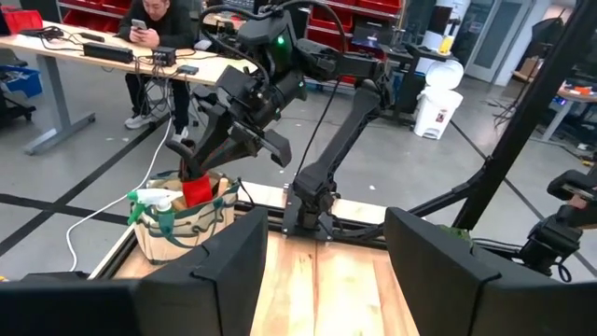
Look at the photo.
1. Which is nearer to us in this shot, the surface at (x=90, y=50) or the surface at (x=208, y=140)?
The surface at (x=208, y=140).
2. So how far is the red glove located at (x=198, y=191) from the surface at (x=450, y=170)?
319 centimeters.
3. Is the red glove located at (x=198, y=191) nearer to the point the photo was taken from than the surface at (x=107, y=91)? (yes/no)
Yes.
